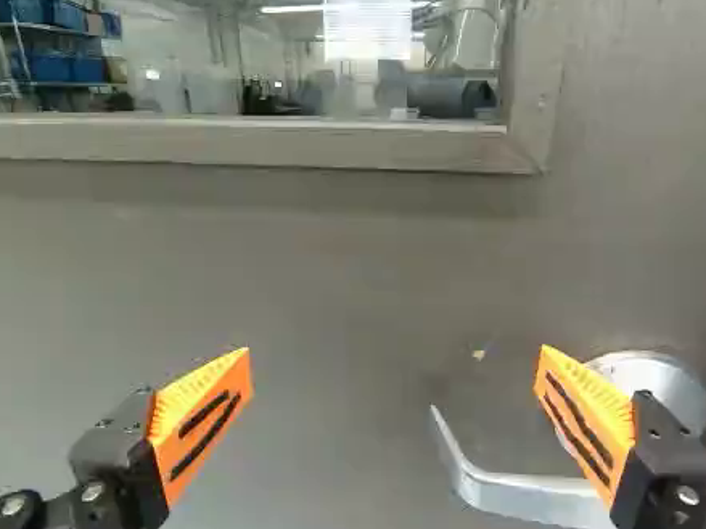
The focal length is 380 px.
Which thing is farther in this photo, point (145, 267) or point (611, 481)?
point (145, 267)

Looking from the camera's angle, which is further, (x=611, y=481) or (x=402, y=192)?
(x=402, y=192)

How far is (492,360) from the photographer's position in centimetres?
24.4

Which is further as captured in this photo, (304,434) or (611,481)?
(304,434)

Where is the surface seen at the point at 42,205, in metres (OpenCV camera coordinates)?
(-0.210, -0.040, 0.278)

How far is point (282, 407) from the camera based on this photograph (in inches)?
11.63

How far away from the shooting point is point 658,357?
21.5cm

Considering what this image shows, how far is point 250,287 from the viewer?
0.263 meters

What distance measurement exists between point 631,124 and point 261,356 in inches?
10.46

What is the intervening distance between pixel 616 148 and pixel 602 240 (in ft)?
0.162

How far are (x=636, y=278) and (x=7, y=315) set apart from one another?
0.450 metres

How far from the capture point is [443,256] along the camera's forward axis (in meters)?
0.228

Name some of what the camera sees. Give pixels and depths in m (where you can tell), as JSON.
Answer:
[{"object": "window", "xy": [197, 145]}, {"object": "door", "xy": [291, 288], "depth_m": 0.257}, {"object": "handle", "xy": [529, 499]}]

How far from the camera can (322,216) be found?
0.236m

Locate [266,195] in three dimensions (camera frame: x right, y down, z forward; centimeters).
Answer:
(-5.2, -4.2, 23.9)

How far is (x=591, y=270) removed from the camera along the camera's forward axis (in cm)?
21.0

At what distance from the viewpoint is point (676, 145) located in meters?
0.179

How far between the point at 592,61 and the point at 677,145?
6.1cm
